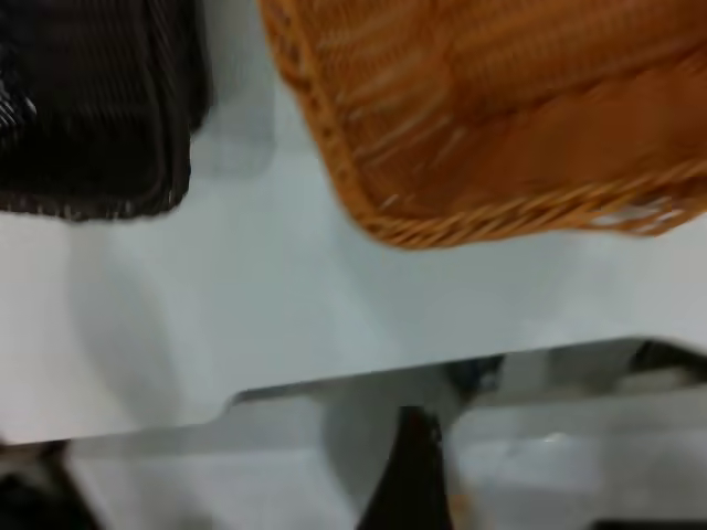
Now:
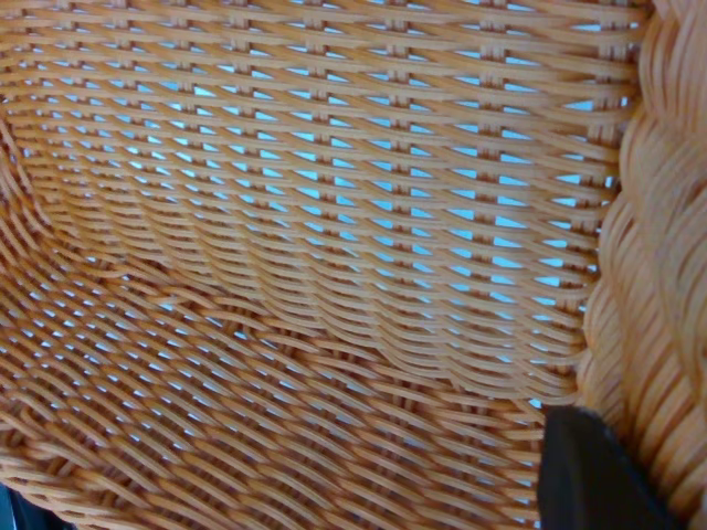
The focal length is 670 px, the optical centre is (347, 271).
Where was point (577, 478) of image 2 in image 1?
on the gripper
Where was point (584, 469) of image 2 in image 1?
on the gripper
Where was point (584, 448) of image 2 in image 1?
on the gripper
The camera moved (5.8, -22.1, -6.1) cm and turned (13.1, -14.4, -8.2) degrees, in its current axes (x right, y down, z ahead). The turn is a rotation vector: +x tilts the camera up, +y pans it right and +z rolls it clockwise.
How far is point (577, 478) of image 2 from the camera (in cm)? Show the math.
Same point in image 1: it moves with the camera, so can't triangulate
Depth ≈ 9.9 cm
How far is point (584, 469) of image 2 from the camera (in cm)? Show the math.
Same point in image 1: it moves with the camera, so can't triangulate
Depth ≈ 10.0 cm
